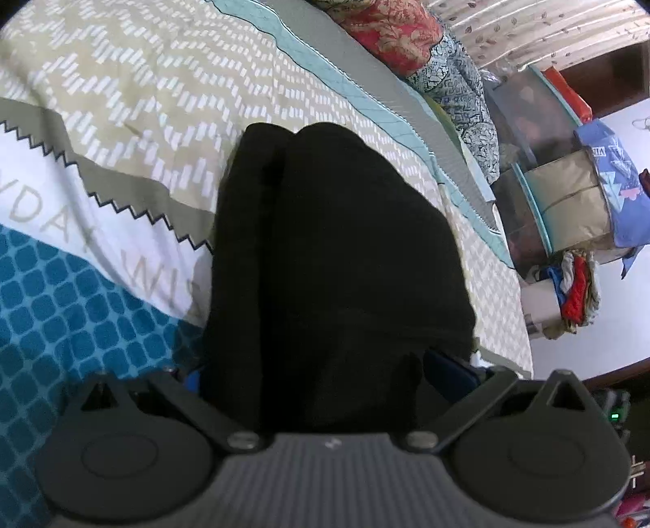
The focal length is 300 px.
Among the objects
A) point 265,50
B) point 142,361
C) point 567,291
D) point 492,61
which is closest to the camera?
point 142,361

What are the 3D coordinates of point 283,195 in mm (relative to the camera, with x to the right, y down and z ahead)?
(-25, -43, 150)

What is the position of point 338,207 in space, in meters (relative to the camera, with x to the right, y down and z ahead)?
(0.003, -0.036, 0.149)

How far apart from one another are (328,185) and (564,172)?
1.049 m

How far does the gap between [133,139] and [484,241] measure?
62.2 centimetres

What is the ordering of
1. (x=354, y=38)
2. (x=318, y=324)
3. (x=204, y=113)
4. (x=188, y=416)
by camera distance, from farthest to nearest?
(x=354, y=38), (x=204, y=113), (x=318, y=324), (x=188, y=416)

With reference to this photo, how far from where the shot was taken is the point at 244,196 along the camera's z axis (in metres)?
0.147

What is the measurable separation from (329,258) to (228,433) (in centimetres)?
9.0

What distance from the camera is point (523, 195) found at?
0.870 m

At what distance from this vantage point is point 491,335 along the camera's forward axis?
0.417 meters

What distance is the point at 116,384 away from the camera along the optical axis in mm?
72

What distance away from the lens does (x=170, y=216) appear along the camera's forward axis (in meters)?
0.120

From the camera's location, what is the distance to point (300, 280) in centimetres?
13.0

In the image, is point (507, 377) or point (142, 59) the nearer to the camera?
point (507, 377)

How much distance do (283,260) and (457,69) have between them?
866 mm

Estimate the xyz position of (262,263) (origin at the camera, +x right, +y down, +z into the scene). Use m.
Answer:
(-0.033, -0.007, 0.138)

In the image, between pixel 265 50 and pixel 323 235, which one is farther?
pixel 265 50

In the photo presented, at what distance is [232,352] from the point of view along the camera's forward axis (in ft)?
0.361

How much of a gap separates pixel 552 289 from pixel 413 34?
811mm

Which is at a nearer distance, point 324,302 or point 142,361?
point 142,361

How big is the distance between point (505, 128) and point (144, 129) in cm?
128.0

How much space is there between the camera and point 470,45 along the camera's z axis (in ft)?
3.166

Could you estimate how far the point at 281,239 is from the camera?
0.139 m
